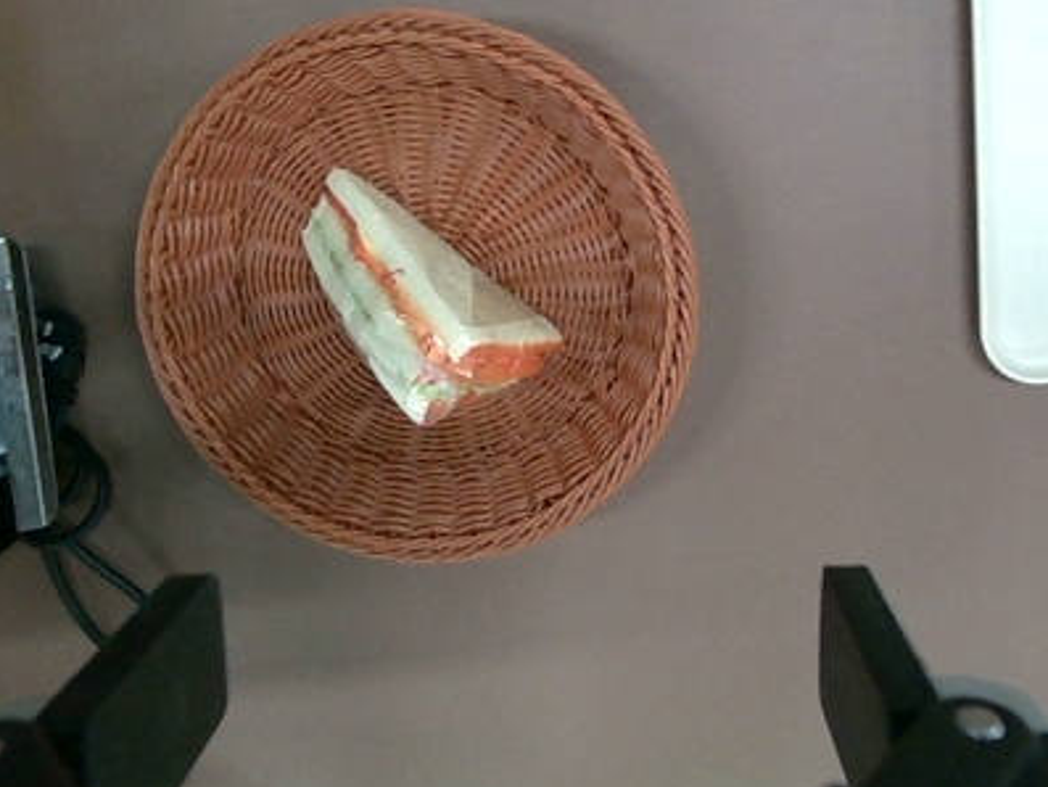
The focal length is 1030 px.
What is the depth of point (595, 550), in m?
0.620
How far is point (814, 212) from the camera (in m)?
0.580
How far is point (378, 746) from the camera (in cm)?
64.6
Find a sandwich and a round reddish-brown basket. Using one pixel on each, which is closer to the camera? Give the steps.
Sandwich: pixel (426, 297), depth ≈ 47.9 cm
Round reddish-brown basket: pixel (574, 444), depth ≈ 57.7 cm
Depths: 47.9 < 57.7
Answer: sandwich
